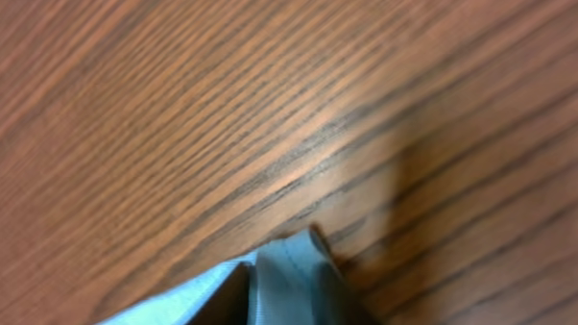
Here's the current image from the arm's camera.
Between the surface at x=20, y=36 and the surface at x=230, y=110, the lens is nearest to the surface at x=230, y=110.
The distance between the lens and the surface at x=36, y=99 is 5.5 inches.
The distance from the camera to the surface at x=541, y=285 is 3.5 inches.
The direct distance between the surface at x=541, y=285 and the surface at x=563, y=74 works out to 2.3 inches.
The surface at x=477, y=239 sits 3.6 inches from the camera.
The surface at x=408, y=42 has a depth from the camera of 3.8 inches.
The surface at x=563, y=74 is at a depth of 3.4 inches.
